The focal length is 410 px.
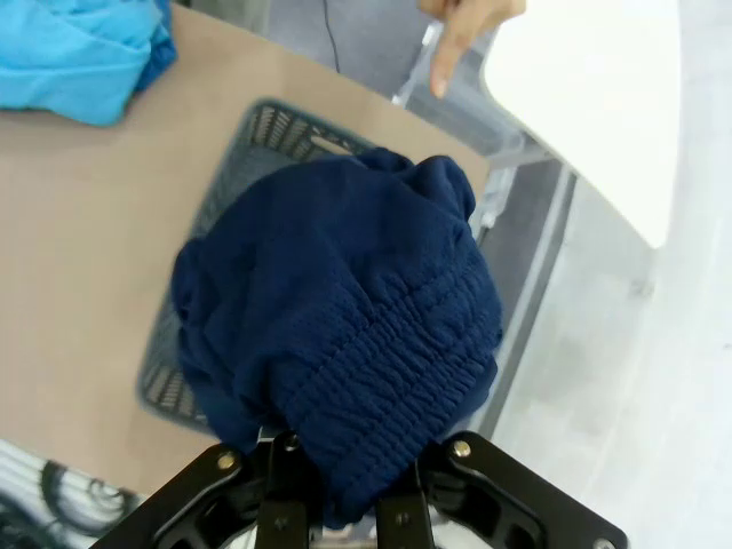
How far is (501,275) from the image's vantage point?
1691 mm

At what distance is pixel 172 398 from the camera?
1.193 feet

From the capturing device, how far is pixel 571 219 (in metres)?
1.709

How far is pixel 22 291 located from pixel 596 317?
164.9 centimetres

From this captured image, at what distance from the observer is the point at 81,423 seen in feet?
1.331

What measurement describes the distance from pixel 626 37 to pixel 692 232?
30.67 inches

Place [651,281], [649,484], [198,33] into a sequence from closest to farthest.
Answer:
[198,33] → [649,484] → [651,281]

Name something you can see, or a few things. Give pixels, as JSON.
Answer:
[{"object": "dark navy bottoms", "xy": [333, 308]}, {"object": "stretchy band", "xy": [400, 355]}]

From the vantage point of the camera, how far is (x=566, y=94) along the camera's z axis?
64.0cm

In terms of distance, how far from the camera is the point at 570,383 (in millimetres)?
1409

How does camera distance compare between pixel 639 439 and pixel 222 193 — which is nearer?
pixel 222 193

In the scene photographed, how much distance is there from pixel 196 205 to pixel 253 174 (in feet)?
0.246

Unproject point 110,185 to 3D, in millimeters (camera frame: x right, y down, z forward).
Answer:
(-290, -114, 404)

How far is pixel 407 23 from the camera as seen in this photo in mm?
1459

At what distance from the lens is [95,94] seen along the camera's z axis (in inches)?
13.24

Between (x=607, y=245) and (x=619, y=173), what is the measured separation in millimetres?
906

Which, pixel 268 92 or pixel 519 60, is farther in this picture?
pixel 519 60

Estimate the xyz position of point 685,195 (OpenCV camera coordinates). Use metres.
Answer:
(1.179, -0.337, 1.189)
